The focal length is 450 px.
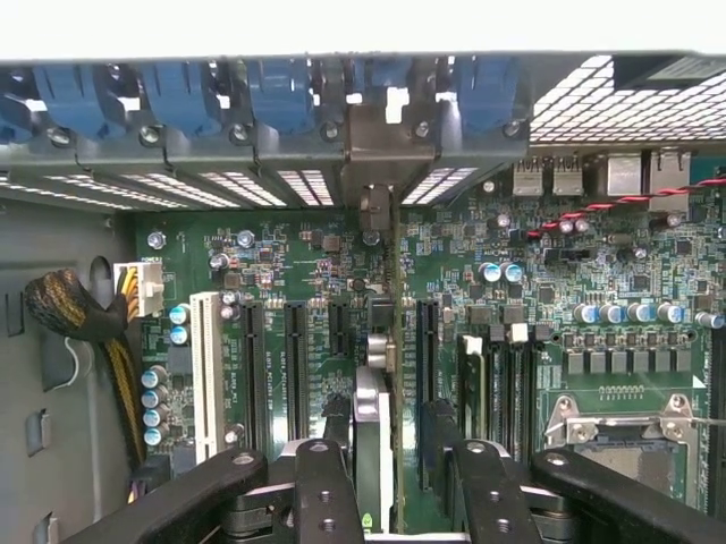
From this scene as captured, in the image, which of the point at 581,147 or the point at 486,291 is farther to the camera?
the point at 486,291

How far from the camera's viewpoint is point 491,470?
3.82 inches

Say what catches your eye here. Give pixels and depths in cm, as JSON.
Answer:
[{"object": "motherboard", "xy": [635, 285], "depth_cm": 21.2}]

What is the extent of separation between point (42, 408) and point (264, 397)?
8.8 centimetres

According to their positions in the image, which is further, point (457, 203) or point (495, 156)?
point (457, 203)

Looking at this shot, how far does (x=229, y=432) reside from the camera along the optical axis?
0.207 m

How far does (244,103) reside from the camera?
0.321 ft

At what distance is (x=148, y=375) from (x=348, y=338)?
0.094 m

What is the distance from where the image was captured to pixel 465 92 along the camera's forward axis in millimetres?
88

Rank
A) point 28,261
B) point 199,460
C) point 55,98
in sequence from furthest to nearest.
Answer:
point 199,460 → point 28,261 → point 55,98

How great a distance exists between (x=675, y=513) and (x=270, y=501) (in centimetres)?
7.9

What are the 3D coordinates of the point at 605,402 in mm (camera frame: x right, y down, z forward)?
(118, 61, 215)

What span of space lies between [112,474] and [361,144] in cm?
18.8

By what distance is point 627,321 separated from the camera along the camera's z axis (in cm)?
21.4

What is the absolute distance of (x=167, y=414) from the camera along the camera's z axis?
210 mm

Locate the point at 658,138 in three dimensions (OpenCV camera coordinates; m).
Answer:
(0.114, -0.053, 0.170)

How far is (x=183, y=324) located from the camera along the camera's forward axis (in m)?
0.205

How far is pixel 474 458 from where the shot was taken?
10.4cm
